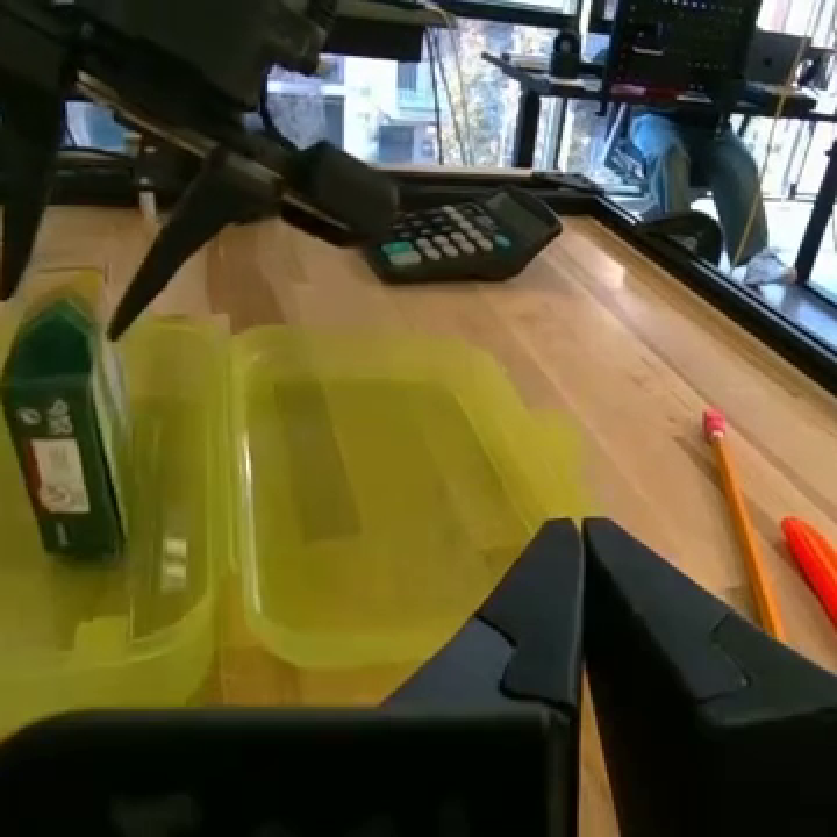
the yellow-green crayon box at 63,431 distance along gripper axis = 13.5 cm
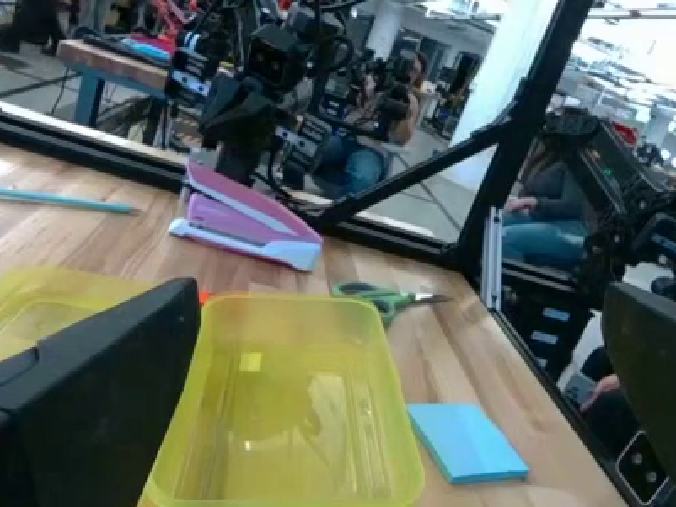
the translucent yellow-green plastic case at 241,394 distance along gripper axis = 22.9 cm
